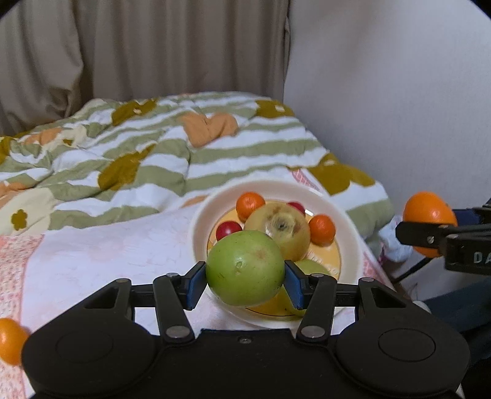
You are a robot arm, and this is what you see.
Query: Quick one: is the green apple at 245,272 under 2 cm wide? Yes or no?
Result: No
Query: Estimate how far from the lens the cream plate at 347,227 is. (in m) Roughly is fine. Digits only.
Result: 0.27
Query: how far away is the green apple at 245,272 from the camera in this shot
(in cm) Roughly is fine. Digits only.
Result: 12
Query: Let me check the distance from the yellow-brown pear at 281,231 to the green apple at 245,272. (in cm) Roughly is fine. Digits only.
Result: 10
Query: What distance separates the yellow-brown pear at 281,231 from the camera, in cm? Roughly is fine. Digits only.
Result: 22
